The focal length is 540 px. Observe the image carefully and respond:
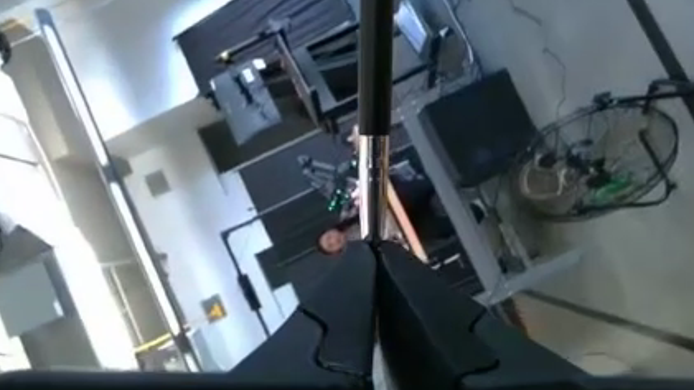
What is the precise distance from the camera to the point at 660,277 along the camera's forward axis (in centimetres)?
238.8

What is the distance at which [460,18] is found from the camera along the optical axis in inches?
119.66

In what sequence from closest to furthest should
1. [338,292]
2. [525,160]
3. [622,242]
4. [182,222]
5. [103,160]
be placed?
[338,292], [525,160], [622,242], [103,160], [182,222]

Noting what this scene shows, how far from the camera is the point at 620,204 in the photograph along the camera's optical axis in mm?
1967

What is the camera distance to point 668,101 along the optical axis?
182.3cm

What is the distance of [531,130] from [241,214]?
2127 millimetres

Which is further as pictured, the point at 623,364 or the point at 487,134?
the point at 623,364

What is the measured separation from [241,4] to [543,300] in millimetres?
3529

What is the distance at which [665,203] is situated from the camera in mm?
2115

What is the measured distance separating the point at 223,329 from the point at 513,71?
8.610 feet

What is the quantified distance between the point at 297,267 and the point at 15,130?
6.799ft

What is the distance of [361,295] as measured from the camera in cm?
8.1

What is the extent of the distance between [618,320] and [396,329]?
3281 mm

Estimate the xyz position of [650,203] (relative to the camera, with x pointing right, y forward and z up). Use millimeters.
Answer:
(1117, 2019, -29)

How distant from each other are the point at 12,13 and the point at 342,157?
9.312ft

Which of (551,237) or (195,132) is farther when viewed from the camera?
(195,132)

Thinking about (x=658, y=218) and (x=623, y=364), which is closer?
(x=658, y=218)

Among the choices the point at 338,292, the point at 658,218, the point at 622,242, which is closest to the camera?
the point at 338,292

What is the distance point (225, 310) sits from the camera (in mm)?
3875

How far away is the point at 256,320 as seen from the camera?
3.868 metres

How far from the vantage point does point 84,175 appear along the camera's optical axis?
3.561m

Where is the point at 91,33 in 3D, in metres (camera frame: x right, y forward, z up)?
(-2.208, 4.431, 1.394)

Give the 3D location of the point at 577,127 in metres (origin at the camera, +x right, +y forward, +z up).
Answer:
(0.769, 1.812, 0.228)
